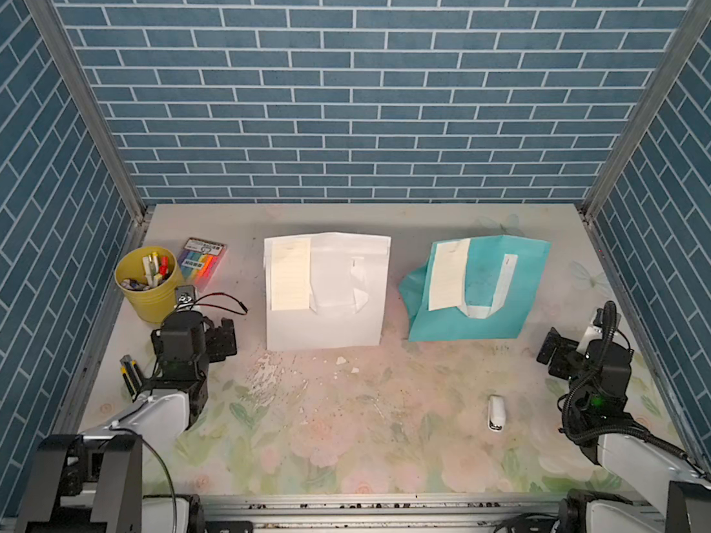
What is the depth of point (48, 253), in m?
0.900
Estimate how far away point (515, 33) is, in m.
0.917
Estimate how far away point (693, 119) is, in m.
0.916
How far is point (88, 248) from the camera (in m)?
1.047
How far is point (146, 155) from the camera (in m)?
1.139
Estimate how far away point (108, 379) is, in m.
0.935
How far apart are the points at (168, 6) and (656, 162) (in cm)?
104.4
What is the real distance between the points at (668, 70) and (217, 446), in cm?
113.7
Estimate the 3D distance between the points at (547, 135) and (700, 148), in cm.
29.8
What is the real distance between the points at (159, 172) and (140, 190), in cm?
9.4
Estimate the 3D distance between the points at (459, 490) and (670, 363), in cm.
53.5
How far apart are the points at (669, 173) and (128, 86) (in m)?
1.145
